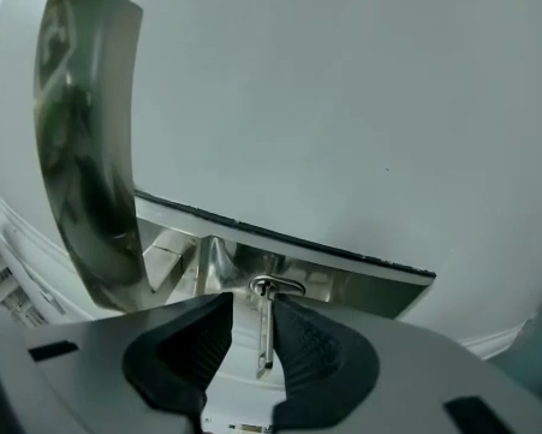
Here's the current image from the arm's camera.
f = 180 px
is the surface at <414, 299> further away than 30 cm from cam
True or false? false
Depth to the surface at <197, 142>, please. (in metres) 0.087 m or so.
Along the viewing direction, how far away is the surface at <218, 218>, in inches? 4.2 in or so.
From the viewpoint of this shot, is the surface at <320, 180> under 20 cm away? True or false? true
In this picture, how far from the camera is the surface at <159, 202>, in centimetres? That's 10.7 cm.
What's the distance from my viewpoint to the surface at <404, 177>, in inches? It's 3.4 in away.
